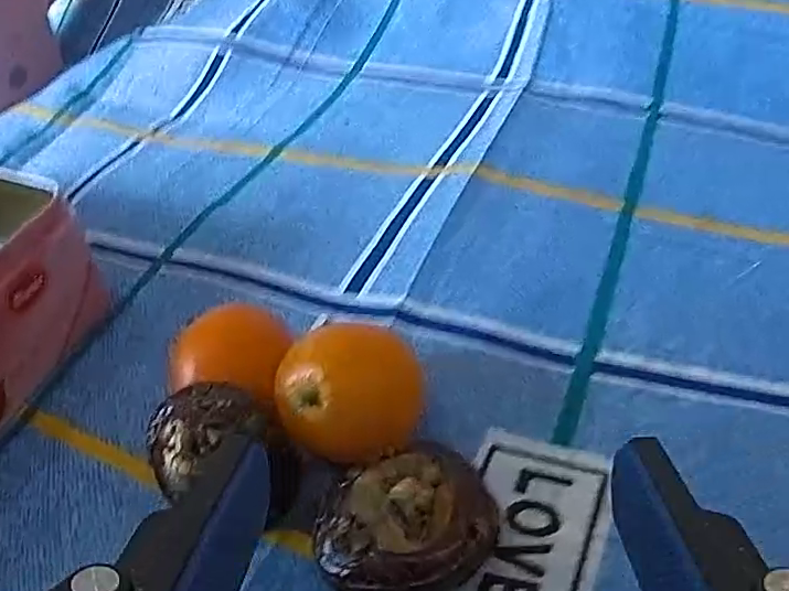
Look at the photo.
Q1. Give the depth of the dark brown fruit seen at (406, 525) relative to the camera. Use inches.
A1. 5.2 inches

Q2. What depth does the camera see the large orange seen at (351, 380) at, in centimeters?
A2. 15.2 centimeters

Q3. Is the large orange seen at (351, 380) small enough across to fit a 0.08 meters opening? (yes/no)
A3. yes

